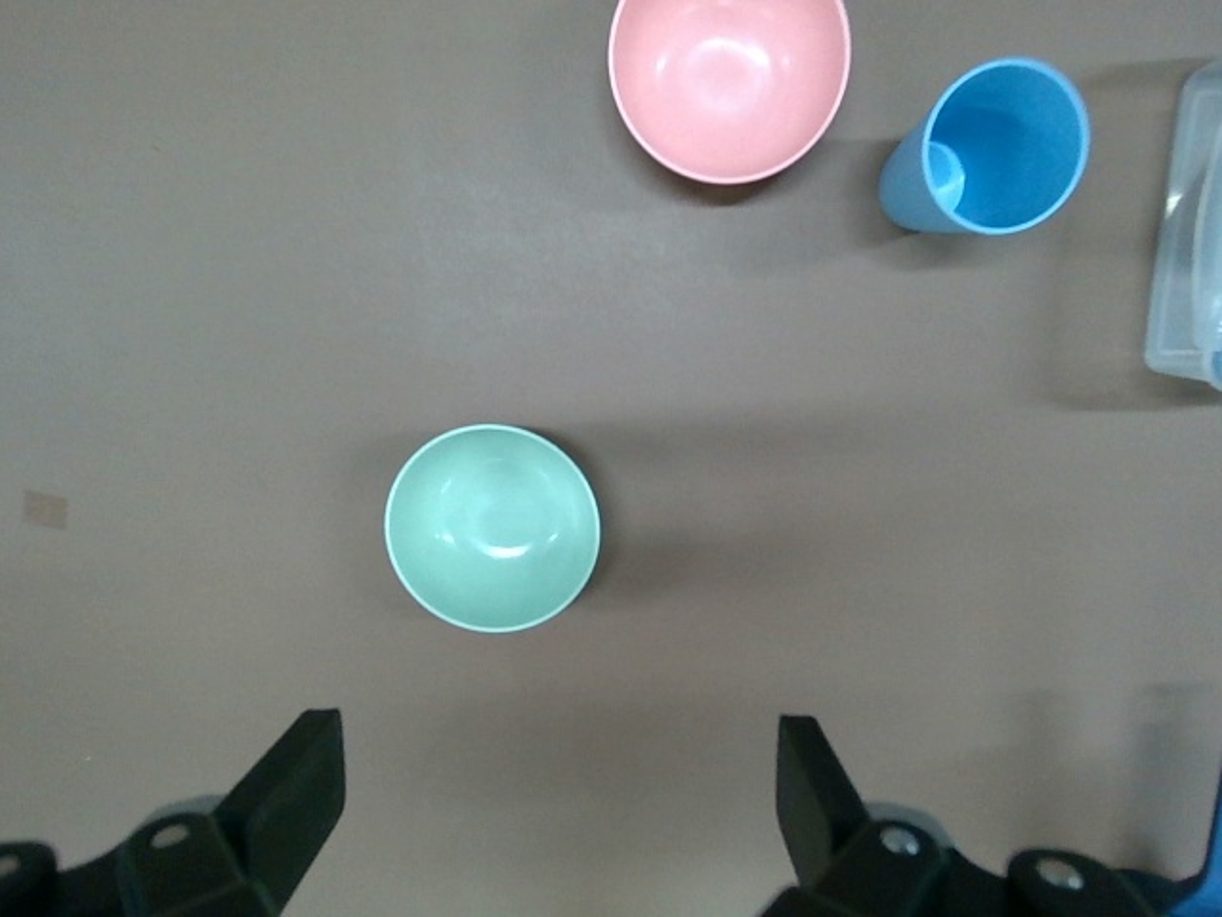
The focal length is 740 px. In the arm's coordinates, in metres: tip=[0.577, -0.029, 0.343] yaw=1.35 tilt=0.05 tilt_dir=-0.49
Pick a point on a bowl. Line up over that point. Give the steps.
Bowl: at (489, 507)
Going straight down, the gripper lands at: (601, 465)
Offset right in the image: about -0.078 m
Offset up in the image: about -0.028 m
Image right, in the arm's axes = (cos(yaw), sin(yaw)) = (cos(1.35), sin(1.35)) = (0.219, 0.976)
Image up, in the arm's axes = (-sin(yaw), cos(yaw)) = (-0.976, 0.219)
Move = offset right * image right + offset up * image up = -0.078 * (0.219, 0.976) + (-0.028) * (-0.976, 0.219) = (0.010, -0.082) m
New position = tip + move = (0.577, -0.029) + (0.010, -0.082) = (0.587, -0.111) m
Distance to move = sqrt(0.010^2 + (-0.082)^2) = 0.083 m
Lined up to begin with (within 0.02 m)? 0.083 >= 0.02, so no
